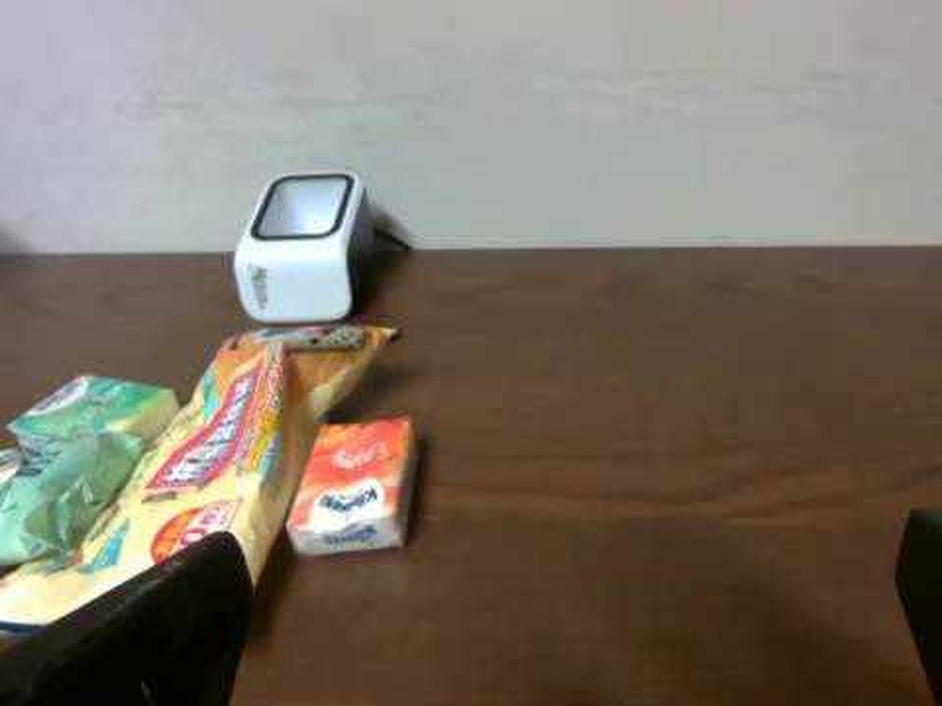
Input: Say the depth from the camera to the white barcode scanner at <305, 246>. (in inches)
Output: It's 18.9in away.
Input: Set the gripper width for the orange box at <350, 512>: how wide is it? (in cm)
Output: That'd be about 5.3cm.
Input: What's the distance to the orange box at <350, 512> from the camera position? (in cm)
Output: Looks like 29.3cm.
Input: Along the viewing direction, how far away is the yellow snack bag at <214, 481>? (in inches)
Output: It's 11.7in away.
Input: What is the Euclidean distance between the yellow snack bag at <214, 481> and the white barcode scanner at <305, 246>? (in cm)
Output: Close to 23.4cm.
